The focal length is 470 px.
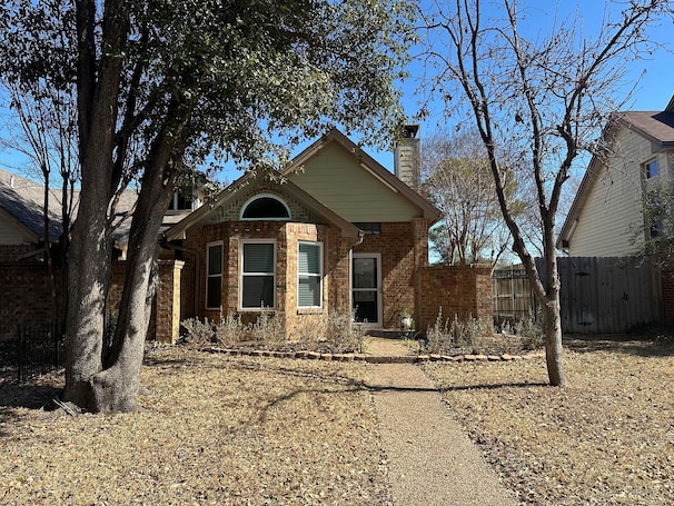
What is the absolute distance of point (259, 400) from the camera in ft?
21.8

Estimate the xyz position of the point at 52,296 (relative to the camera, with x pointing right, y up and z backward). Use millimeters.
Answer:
(-7287, -1114, -11959)

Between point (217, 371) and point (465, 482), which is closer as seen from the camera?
point (465, 482)

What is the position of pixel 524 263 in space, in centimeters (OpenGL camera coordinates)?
(303, -16, -755)

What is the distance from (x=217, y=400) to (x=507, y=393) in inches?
170

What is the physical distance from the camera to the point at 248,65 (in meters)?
5.86

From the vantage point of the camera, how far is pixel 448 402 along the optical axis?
679 centimetres

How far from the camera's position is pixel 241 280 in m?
11.9

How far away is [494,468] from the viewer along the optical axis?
181 inches

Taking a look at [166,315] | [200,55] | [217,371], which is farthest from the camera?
[166,315]

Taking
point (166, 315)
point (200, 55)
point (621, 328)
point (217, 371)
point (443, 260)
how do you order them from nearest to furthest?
point (200, 55) → point (217, 371) → point (166, 315) → point (621, 328) → point (443, 260)

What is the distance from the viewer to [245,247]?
12070 millimetres

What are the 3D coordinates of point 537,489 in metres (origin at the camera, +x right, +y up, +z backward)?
(1.76, -2.08, -4.09)

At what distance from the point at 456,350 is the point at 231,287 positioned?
5.66 m

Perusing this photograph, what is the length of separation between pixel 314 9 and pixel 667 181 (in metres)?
12.5

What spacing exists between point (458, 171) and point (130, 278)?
15.9m

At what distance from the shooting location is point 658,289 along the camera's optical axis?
47.7 feet

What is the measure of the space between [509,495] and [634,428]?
2.52m

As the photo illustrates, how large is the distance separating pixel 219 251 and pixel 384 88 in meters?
6.57

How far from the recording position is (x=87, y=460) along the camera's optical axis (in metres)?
4.62

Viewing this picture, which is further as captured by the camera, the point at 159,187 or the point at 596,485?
the point at 159,187

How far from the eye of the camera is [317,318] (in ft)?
40.5

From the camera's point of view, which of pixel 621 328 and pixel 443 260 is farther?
pixel 443 260
